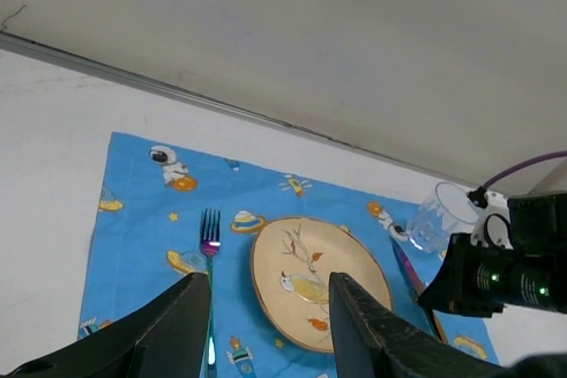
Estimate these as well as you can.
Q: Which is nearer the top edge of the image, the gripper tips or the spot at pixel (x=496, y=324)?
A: The gripper tips are closer to the top edge than the spot at pixel (x=496, y=324).
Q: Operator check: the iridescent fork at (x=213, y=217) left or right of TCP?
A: That's left.
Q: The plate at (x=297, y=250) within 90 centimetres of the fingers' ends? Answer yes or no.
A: yes
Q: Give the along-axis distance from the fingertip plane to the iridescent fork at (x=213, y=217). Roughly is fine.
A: It's 29 centimetres.
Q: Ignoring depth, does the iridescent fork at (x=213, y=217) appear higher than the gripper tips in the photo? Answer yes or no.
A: Yes.
